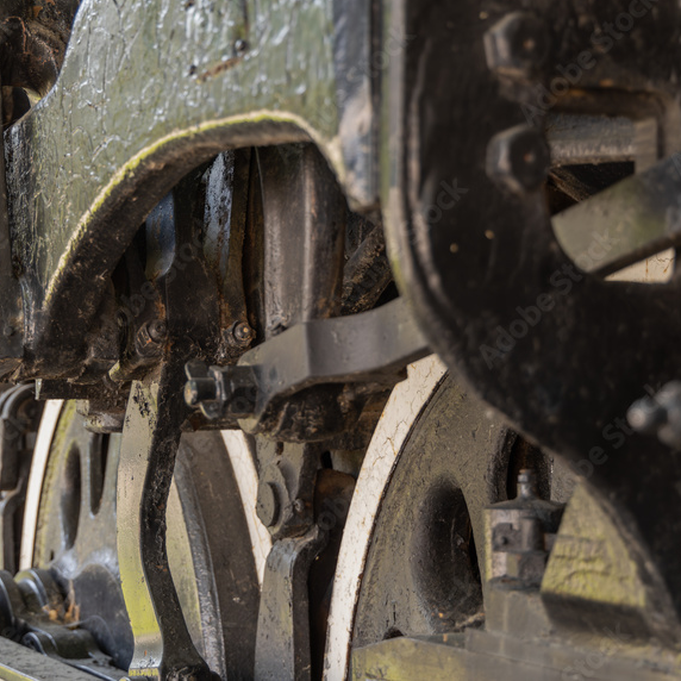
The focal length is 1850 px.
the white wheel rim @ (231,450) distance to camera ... 484 cm
